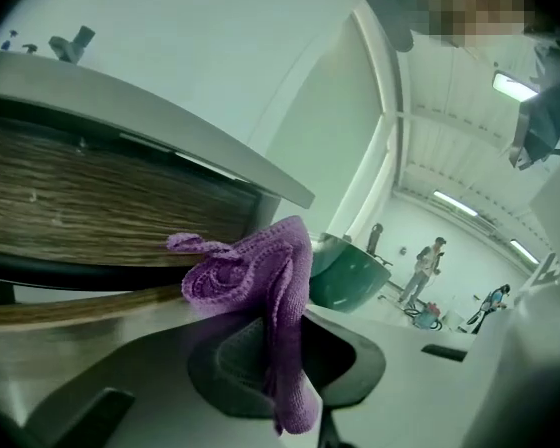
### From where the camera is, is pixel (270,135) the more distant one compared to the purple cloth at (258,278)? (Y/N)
Y

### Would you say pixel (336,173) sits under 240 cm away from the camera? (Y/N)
Y

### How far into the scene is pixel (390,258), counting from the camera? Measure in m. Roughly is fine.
3.51

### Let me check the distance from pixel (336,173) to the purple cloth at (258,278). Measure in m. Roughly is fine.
1.60

